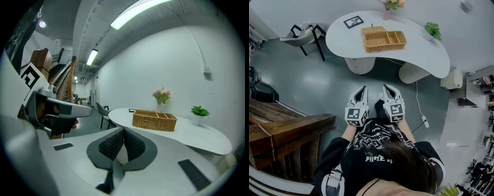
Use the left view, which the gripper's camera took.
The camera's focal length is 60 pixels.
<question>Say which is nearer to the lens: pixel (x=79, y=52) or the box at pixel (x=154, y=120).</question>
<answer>the box at pixel (x=154, y=120)</answer>
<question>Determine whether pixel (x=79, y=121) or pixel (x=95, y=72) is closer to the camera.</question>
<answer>pixel (x=79, y=121)</answer>
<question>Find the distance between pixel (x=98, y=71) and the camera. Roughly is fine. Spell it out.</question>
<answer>three hundred five centimetres</answer>
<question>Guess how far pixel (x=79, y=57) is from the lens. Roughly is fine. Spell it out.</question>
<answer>two hundred sixteen centimetres</answer>
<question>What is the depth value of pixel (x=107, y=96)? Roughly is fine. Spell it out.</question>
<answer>two hundred three centimetres</answer>
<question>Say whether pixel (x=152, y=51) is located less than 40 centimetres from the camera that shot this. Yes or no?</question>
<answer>no</answer>
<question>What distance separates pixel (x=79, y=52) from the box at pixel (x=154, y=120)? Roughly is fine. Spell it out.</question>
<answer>three hundred thirty-nine centimetres</answer>
